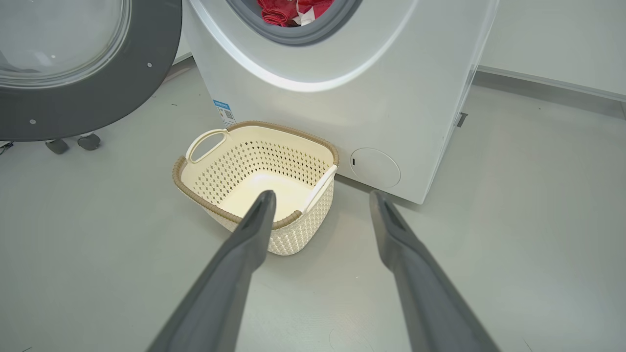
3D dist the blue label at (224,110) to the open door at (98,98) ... 29.2 centimeters
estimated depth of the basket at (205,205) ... 37.9 centimeters
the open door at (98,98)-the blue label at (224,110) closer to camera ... the open door
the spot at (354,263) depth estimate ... 43.7 centimeters
